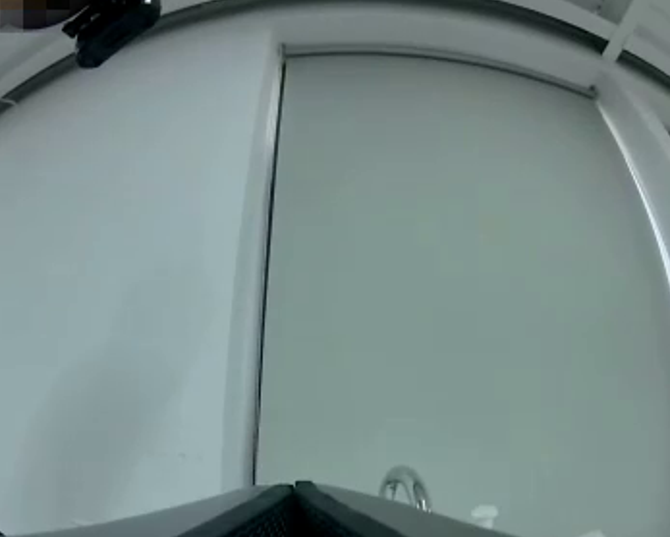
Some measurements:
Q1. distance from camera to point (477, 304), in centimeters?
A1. ~68.1 cm

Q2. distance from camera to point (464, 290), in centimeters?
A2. ~69.5 cm

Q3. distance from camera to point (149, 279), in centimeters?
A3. ~53.2 cm

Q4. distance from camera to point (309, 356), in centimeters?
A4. ~60.9 cm

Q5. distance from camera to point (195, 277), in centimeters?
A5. ~53.4 cm

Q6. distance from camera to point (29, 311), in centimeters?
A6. ~49.6 cm

